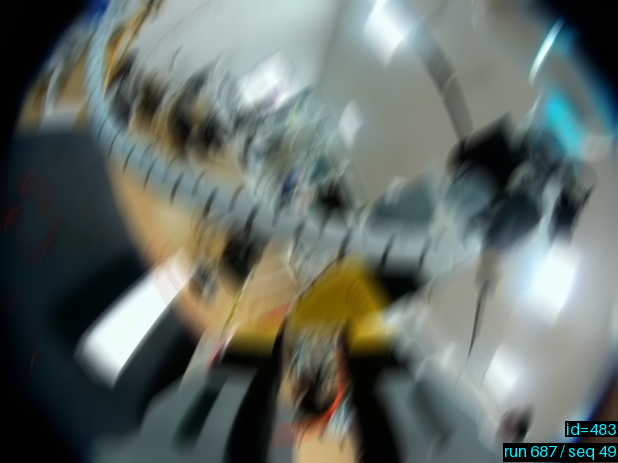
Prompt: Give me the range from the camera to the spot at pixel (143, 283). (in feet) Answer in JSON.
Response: {"result_ft": 0.8}

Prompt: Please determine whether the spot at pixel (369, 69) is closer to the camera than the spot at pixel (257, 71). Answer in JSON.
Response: {"result": false}

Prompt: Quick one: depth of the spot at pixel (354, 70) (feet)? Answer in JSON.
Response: {"result_ft": 8.1}

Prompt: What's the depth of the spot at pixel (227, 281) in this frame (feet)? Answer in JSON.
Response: {"result_ft": 6.5}

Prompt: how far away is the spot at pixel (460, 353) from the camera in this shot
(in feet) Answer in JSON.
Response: {"result_ft": 8.9}

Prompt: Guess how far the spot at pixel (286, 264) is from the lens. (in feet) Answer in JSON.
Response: {"result_ft": 14.7}

